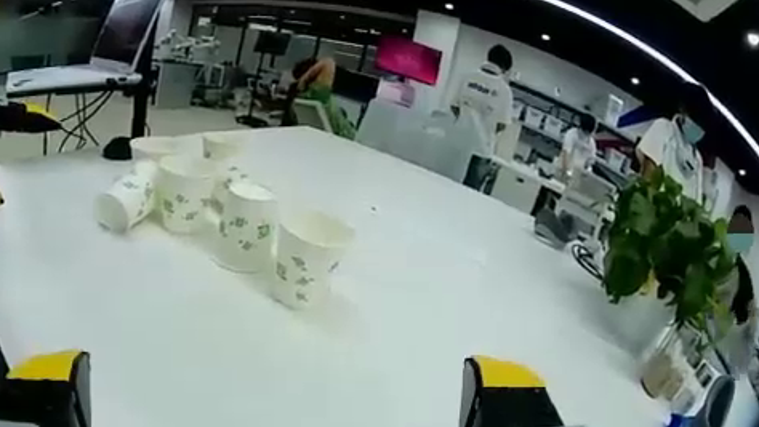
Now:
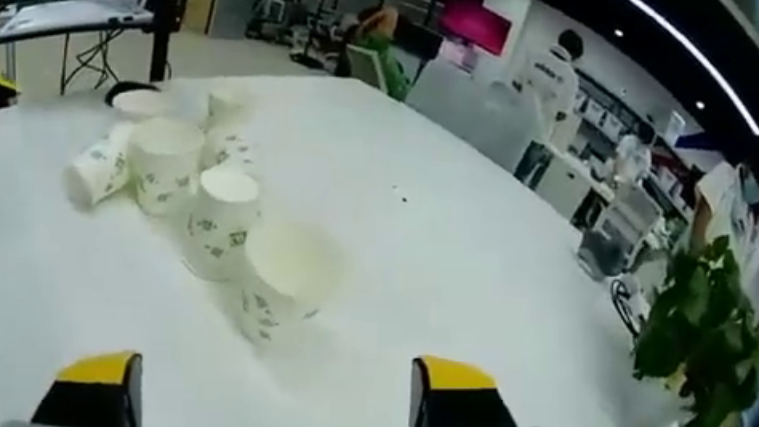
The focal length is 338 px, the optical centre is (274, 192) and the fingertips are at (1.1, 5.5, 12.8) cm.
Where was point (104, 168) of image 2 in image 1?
[136, 195]
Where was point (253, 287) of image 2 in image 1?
[290, 251]
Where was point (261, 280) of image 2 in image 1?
[298, 240]
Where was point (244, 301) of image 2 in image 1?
[280, 271]
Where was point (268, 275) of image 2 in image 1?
[302, 235]
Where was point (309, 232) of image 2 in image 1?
[321, 213]
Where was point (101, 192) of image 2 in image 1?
[134, 217]
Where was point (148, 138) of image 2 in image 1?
[175, 166]
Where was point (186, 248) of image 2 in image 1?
[217, 252]
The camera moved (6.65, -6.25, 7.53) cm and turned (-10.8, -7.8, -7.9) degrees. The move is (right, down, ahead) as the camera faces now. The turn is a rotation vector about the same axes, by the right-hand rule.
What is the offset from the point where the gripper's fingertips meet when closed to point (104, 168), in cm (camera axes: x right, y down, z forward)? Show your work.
Same point in image 1: (136, 195)
Lens distortion: too large to triangulate
Estimated depth ≈ 30.9 cm
Right of the camera ≈ -17.1 cm
Down from the camera ≈ -2.4 cm
From the fingertips = (right, down, depth) - fingertips = (-17.1, -2.4, 30.9) - (1.1, 5.5, 12.8) = (-18.2, -7.9, 18.1) cm
Would closing now pinch that exact spot? no
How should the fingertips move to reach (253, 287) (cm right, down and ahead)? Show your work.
Same point in image 1: (290, 251)
Lens distortion: small
Corrected for the turn = (290, 251) rotated by (10.8, 7.8, 7.9) degrees = (332, 192)
Parallax in y = 192 - 287 = -95 px
Pixels from centre = 192 - 192 = 0 px
Depth = (focal length × move down - pixels from centre × move ahead) / parallax = (338 × (-6.25) - 0 × 7.53) / (-95) = (-2112.5 - 0) / (-95) = -2112.5 / (-95) = 22.2 cm
Right of the camera ≈ -1.4 cm
Down from the camera ≈ 6.4 cm
From the fingertips = (right, down, depth) - fingertips = (-1.4, 6.4, 22.2) - (1.1, 5.5, 12.8) = (-2.5, 0.9, 9.4) cm
Would closing now pinch that exact spot? no
